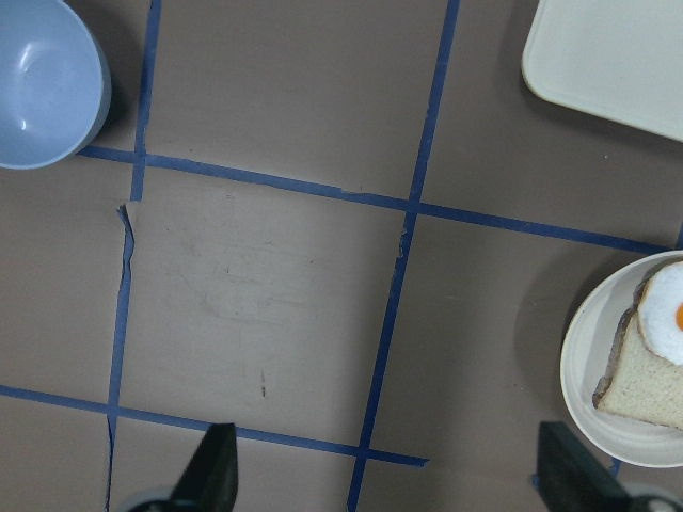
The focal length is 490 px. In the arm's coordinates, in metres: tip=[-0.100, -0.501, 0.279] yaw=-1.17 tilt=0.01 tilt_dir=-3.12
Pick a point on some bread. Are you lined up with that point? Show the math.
Bread: at (641, 384)
Going straight down, the gripper lands at: (362, 281)
Error right in the image ≈ 0.248 m
Error up in the image ≈ -0.096 m
Image right, in the arm's axes = (cos(yaw), sin(yaw)) = (cos(-1.17), sin(-1.17)) = (0.390, -0.921)
Image up, in the arm's axes = (-sin(yaw), cos(yaw)) = (0.921, 0.390)
Move = error right × image right + error up × image up = 0.248 × (0.390, -0.921) + (-0.096) × (0.921, 0.390) = (0.008, -0.266) m
Target = tip + move = (-0.100, -0.501) + (0.008, -0.266) = (-0.092, -0.767) m
Distance to move = √(0.008² + (-0.266)²) = 0.266 m
Lined up (within 0.02 m)? 0.266 ≥ 0.02, so no
